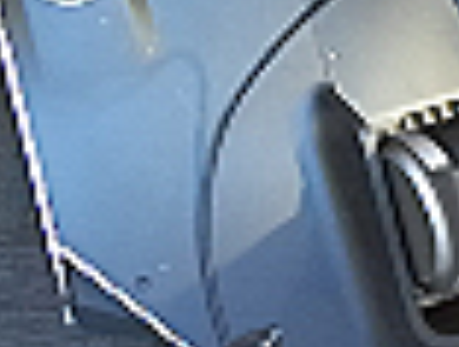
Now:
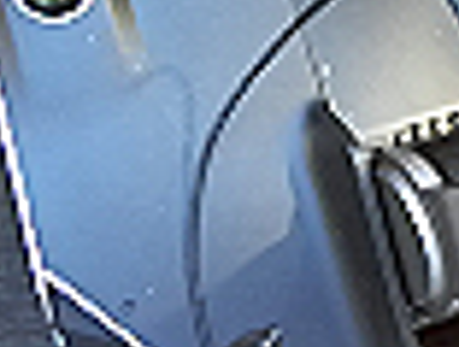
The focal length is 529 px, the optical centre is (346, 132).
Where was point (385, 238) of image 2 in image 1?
[391, 213]
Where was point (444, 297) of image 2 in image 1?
[450, 273]
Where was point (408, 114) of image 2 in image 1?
[413, 100]
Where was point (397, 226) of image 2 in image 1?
[402, 201]
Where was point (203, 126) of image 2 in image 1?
[215, 109]
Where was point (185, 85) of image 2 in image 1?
[197, 68]
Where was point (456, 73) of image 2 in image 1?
[457, 62]
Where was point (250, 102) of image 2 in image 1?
[261, 87]
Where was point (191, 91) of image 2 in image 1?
[203, 74]
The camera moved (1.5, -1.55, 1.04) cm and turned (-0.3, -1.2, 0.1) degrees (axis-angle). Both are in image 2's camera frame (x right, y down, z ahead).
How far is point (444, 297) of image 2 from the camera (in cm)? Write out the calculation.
Match in image 1: (450, 273)
Lens distortion: small
With the camera's turn undone = (450, 273) rotated by (0.3, 1.2, -0.1) degrees = (462, 270)
Disparity in y = 270 - 297 = -27 px
Pixels from centre = 270 - 132 = 138 px
Depth = (focal length * move down - pixels from centre * move ahead) / disparity = (529 * (-1.55) - 138 * 1.04) / (-27) = (-819.95 - 143.52) / (-27) = -963.47 / (-27) = 35.7 cm
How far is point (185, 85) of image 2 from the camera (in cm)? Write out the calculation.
Match in image 1: (197, 68)
Lens distortion: small
With the camera's turn undone = (197, 68) rotated by (0.3, 1.2, -0.1) degrees = (209, 66)
Disparity in x = 209 - 185 = 24 px
Pixels from centre = 209 - 346 = -137 px
Depth = (focal length * move right - pixels from centre * move ahead) / disparity = (529 * 1.5 - (-137) * 1.04) / 24 = (793.5 - (-142.48)) / 24 = 935.98 / 24 = 39.0 cm
